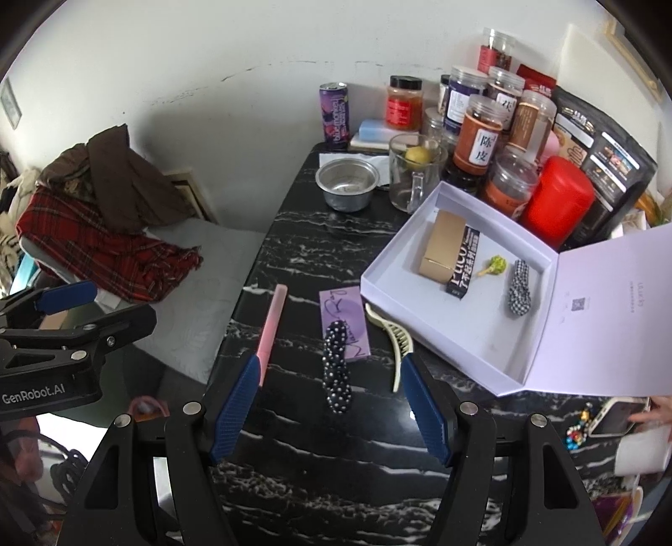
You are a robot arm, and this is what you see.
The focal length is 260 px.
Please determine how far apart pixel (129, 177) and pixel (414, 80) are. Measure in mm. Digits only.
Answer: 772
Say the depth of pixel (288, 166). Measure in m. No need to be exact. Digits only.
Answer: 0.63
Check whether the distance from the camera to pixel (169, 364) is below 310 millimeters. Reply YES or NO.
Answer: NO
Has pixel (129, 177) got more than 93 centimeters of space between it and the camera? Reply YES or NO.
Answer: NO
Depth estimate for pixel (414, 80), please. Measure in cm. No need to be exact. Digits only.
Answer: 33
